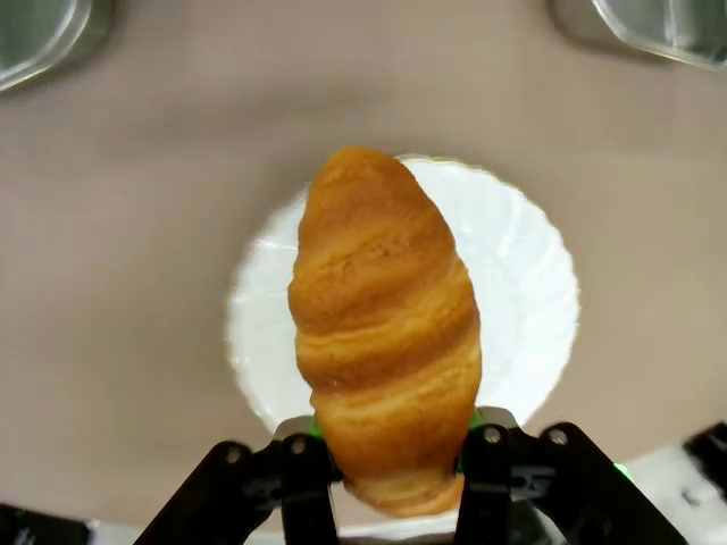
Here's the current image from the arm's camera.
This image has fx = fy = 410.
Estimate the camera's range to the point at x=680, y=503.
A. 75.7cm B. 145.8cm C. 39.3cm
C. 39.3cm

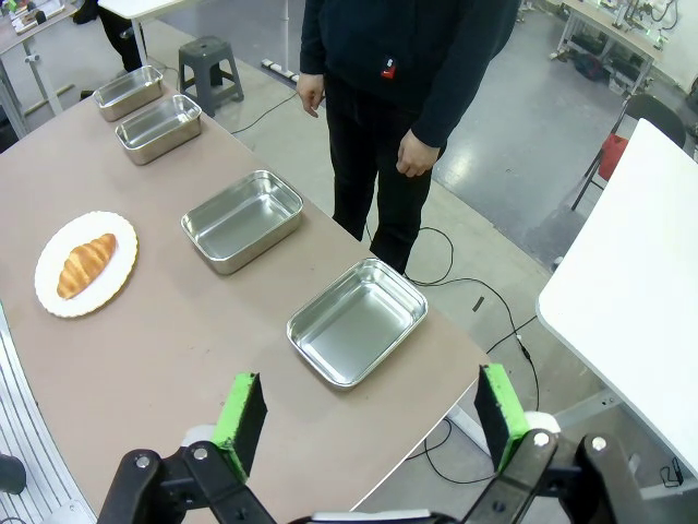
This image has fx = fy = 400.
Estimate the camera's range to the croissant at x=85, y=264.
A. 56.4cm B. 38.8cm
A. 56.4cm

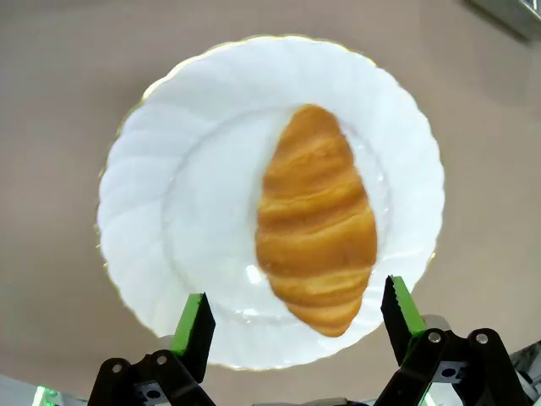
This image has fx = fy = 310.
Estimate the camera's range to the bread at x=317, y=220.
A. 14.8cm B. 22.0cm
A. 14.8cm

